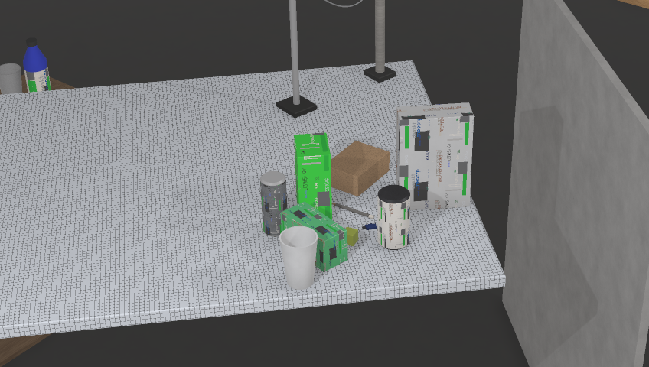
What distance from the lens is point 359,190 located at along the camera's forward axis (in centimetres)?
269.5

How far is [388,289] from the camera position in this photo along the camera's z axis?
242.8 centimetres

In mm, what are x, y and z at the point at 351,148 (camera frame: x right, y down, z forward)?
(61, -78, 2772)

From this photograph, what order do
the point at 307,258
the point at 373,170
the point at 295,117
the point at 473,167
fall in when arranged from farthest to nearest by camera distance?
1. the point at 473,167
2. the point at 295,117
3. the point at 373,170
4. the point at 307,258

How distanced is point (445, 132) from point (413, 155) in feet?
0.27

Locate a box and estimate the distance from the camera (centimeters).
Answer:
[358, 167], 270.3 centimeters

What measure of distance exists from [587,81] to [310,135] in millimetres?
641

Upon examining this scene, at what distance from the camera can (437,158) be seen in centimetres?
258.4

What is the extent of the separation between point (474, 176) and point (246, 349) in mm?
1176

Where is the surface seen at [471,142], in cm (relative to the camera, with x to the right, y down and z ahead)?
(30.6, -8.5, 256.9)

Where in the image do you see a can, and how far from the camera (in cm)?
[393, 217], 248.1 cm

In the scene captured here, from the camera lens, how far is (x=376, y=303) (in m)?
3.74

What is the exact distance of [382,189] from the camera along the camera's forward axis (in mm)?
2499

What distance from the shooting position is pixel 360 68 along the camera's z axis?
10.529 feet

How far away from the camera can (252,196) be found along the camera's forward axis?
2709mm

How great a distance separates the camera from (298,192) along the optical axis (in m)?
2.58

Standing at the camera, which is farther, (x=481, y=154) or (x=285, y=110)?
(x=481, y=154)

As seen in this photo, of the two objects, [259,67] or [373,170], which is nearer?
[373,170]

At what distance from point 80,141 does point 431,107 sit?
0.88m
